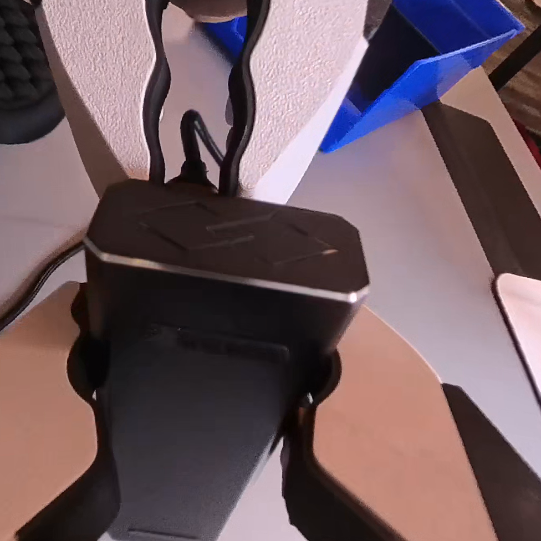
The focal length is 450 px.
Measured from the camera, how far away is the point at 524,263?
19.83 inches

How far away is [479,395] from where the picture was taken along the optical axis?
36.0 centimetres

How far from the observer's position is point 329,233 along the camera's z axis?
9.1 centimetres

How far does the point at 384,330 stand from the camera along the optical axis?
10.9cm

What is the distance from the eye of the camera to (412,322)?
1.197ft

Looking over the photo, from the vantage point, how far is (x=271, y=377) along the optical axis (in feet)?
0.305

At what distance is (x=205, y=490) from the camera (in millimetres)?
119

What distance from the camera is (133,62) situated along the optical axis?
0.309 feet
